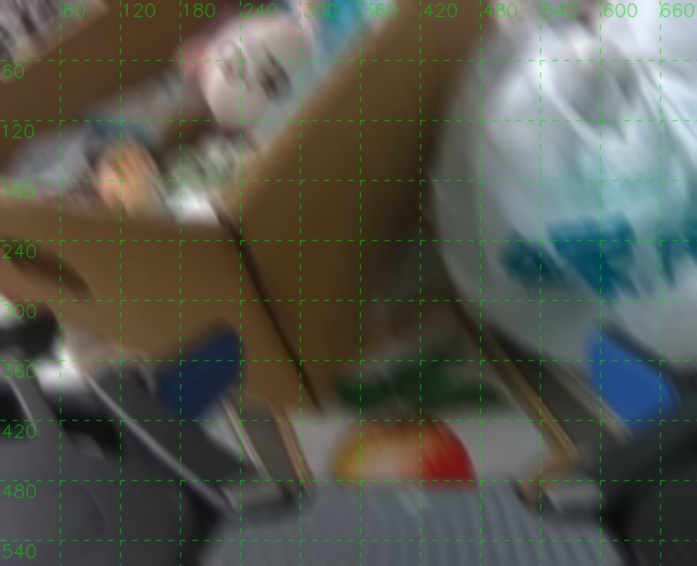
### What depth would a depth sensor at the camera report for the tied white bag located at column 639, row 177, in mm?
The z-distance from the camera to the tied white bag located at column 639, row 177 is 181 mm.

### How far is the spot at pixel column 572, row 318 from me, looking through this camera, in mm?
From the lens, the spot at pixel column 572, row 318 is about 203 mm away.

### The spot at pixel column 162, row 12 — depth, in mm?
In this image, the depth of the spot at pixel column 162, row 12 is roughly 466 mm.

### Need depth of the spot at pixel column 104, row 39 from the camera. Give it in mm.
Looking through the camera, the spot at pixel column 104, row 39 is about 421 mm away.

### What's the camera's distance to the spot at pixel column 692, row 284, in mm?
The distance between the lens and the spot at pixel column 692, row 284 is 176 mm.

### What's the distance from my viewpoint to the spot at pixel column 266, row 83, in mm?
In this image, the depth of the spot at pixel column 266, row 83 is roughly 338 mm.

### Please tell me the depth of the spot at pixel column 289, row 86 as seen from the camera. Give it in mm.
The range from the camera to the spot at pixel column 289, row 86 is 337 mm.

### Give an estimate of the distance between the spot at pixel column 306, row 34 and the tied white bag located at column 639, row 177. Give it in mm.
The distance separating the spot at pixel column 306, row 34 and the tied white bag located at column 639, row 177 is roughly 254 mm.

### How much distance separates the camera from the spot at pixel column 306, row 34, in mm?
The camera sees the spot at pixel column 306, row 34 at a depth of 347 mm.

